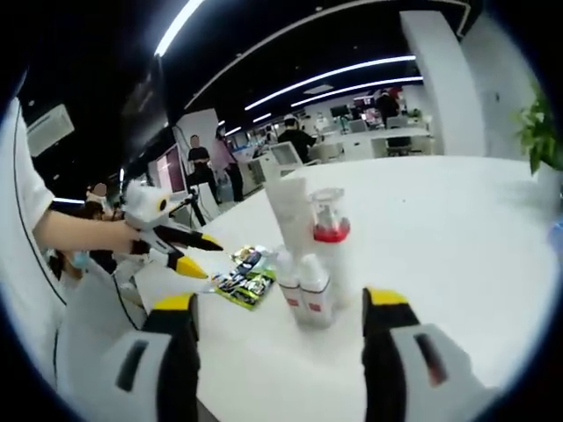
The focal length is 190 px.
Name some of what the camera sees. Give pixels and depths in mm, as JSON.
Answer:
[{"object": "bottles", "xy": [315, 294], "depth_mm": 179}]

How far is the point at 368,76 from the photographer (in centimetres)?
360.8

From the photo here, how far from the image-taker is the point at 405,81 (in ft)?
10.67

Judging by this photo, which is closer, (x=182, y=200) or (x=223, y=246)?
(x=223, y=246)

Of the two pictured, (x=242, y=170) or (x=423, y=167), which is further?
(x=242, y=170)

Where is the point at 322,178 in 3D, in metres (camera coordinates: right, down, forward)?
(0.205, -0.156, 0.868)

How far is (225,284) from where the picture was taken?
0.35 meters

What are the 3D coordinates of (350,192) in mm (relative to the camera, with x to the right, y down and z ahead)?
(242, -59, 598)

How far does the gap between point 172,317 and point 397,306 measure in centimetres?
10.7

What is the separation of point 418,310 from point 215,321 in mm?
315

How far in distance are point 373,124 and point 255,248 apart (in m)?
4.54

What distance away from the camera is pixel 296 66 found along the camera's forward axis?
3.17m

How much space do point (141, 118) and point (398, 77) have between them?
5.72 meters

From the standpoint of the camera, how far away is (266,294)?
0.974ft

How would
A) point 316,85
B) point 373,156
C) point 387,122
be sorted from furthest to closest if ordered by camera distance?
1. point 316,85
2. point 387,122
3. point 373,156

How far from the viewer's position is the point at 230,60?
93.19 inches

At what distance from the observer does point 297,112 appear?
4.66 meters

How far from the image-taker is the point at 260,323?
9.49 inches
